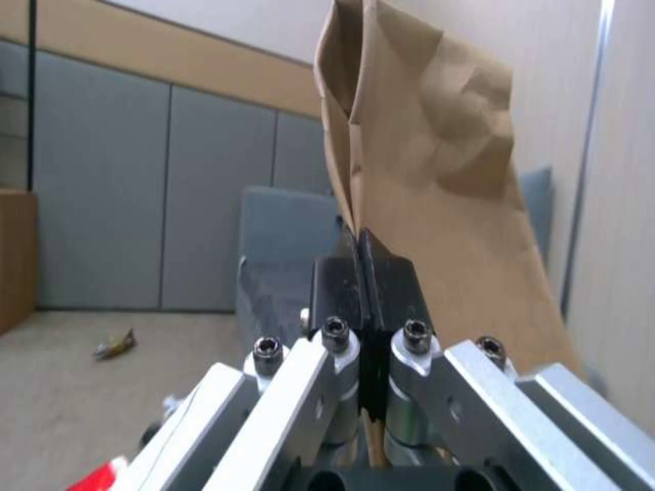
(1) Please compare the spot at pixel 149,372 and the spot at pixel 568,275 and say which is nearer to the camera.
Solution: spot at pixel 568,275
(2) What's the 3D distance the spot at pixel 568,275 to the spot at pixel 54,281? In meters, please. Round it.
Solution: 1.9
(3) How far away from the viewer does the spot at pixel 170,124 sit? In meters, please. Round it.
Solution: 1.5
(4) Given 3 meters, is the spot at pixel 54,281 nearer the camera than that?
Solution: yes
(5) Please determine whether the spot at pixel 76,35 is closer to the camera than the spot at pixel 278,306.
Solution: no
